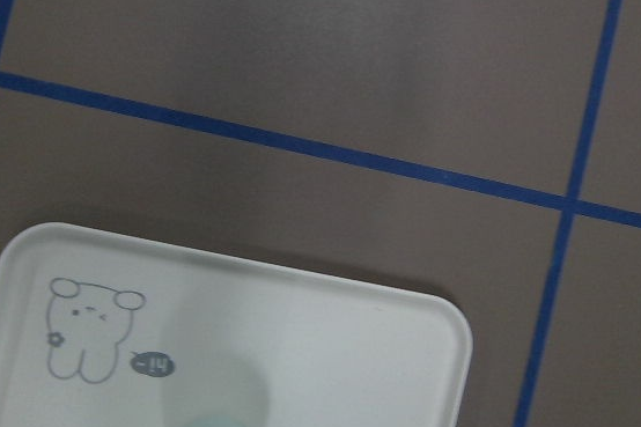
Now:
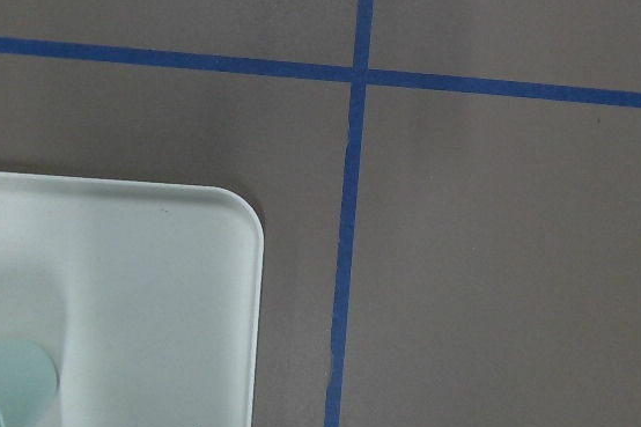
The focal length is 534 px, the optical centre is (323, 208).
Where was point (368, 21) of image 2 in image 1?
[583, 156]
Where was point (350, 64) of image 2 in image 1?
[562, 193]
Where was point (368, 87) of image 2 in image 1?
[577, 216]
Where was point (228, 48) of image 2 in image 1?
[456, 163]
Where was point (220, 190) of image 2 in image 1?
[436, 298]
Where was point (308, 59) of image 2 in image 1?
[526, 184]
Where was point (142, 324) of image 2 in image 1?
[341, 415]
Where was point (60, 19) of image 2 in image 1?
[307, 116]
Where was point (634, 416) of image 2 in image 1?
out of view
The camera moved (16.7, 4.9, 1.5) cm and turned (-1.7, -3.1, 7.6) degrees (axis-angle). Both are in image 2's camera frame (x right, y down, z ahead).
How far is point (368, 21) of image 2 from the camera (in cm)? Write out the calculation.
In image 1: (583, 156)
Lens distortion: small
Without the rotation = (583, 156) rotated by (1.7, 3.1, -7.6) degrees = (610, 101)
Shift in x = 610 − 368 = 242 px
Pixels from centre = 610 − 323 = 287 px
Depth = (focal length × move right − pixels from centre × move ahead) / shift = (534 × 16.7 − 287 × 1.5) / 242 = (8917.8 − 430.5) / 242 = 8487.3 / 242 = 35.1 cm
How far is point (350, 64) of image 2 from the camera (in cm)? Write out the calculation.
In image 1: (562, 193)
Lens distortion: small
Without the rotation = (562, 193) rotated by (1.7, 3.1, -7.6) degrees = (593, 142)
Shift in x = 593 − 350 = 243 px
Pixels from centre = 593 − 323 = 270 px
Depth = (focal length × move right − pixels from centre × move ahead) / shift = (534 × 16.7 − 270 × 1.5) / 243 = (8917.8 − 405) / 243 = 8512.8 / 243 = 35.0 cm
